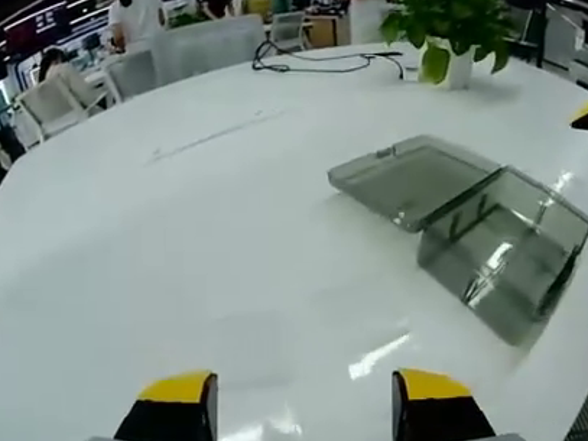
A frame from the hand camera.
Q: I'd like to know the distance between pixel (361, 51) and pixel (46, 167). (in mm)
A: The real-world distance between pixel (361, 51) and pixel (46, 167) is approximately 1090 mm.
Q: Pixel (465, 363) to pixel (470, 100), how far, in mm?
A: The actual distance between pixel (465, 363) and pixel (470, 100) is close to 605 mm.
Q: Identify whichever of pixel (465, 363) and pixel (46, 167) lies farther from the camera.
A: Of pixel (465, 363) and pixel (46, 167), the one farther from the camera is pixel (46, 167).
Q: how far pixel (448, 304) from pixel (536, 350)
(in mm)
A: Going straight from pixel (448, 304) to pixel (536, 350) covers 84 mm.
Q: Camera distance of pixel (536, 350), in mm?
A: Pixel (536, 350) lies at roughly 157 mm from the camera.
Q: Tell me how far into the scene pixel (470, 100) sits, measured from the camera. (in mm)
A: From where the picture was taken, pixel (470, 100) is about 560 mm away.
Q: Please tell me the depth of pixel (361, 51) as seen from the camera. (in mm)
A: The range from the camera to pixel (361, 51) is 1016 mm.
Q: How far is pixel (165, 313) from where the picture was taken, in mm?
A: Looking through the camera, pixel (165, 313) is about 222 mm away.
